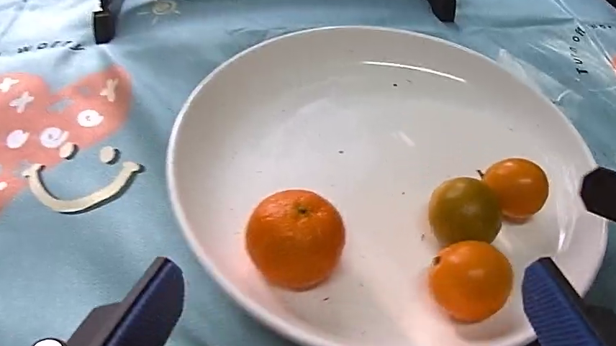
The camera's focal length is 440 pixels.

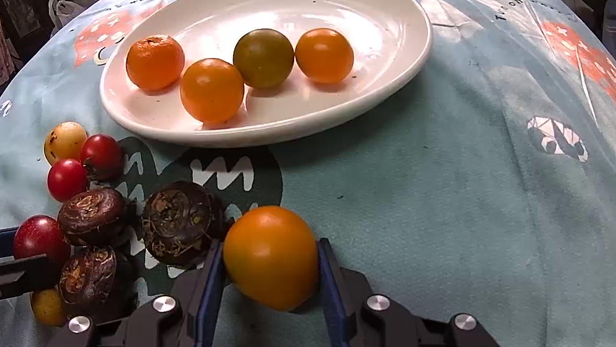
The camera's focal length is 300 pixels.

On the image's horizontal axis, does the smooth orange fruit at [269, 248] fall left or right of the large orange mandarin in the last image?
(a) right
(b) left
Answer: a
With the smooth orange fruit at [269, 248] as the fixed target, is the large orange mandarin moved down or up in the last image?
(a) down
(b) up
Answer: a
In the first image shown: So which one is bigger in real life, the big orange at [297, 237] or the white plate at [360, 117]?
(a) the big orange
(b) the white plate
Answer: b
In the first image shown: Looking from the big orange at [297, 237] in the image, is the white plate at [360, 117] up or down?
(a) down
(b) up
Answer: b
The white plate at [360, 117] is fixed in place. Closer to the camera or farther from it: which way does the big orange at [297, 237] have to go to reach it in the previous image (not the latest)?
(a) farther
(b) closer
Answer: a
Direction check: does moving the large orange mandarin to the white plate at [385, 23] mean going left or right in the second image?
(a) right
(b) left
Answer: a
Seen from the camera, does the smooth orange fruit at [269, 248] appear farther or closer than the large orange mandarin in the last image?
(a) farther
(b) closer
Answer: b
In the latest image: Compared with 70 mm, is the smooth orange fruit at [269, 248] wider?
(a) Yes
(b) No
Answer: b
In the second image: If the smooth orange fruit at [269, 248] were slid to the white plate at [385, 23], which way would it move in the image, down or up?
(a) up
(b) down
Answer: a
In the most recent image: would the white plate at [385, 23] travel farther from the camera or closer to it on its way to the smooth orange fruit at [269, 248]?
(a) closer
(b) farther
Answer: a
